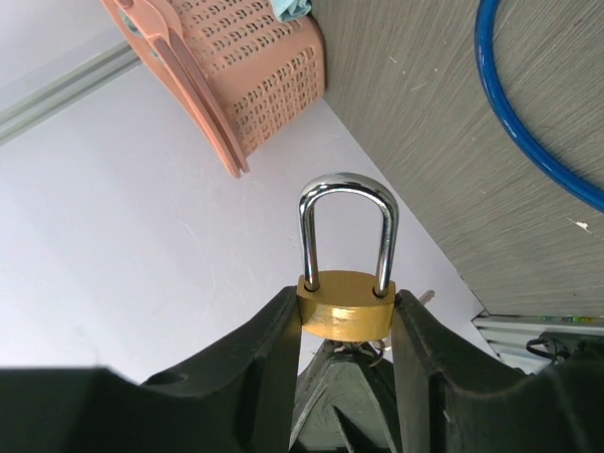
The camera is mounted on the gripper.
Operator: What gripper opening do I need for the brass padlock @ column 345, row 298?
Robot: Around 2.8 cm.
Operator: How far does the brass padlock @ column 345, row 298 sit from the silver shackle @ column 342, row 181?
Robot: Around 4.2 cm.
Operator: In terms of depth, which comes first from the camera: the brass padlock @ column 345, row 298 or the silver shackle @ column 342, row 181?
Robot: The silver shackle.
